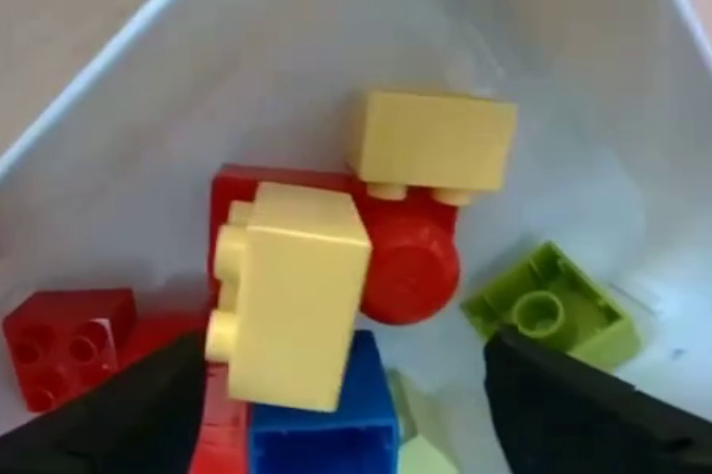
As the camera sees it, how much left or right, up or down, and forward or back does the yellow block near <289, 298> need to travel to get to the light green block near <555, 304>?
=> right: 2.7 in, then down: 0.2 in, then forward: 1.7 in
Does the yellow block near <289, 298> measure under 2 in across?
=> yes
